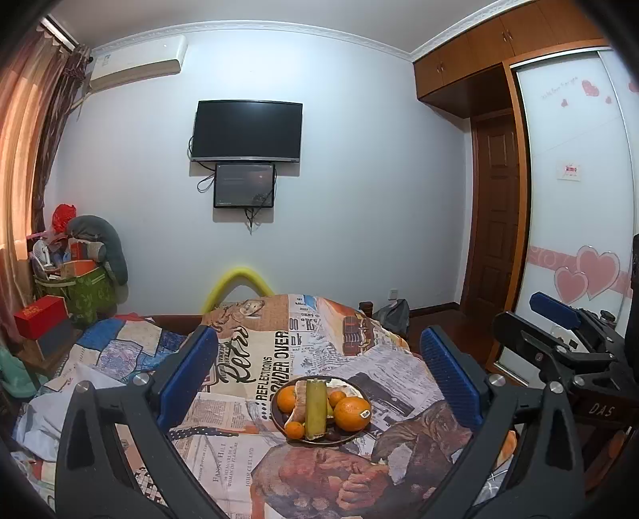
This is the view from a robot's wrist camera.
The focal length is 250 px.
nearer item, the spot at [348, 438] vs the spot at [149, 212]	the spot at [348, 438]
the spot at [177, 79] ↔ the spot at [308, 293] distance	1.93 m
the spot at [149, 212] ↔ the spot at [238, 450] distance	1.61 m
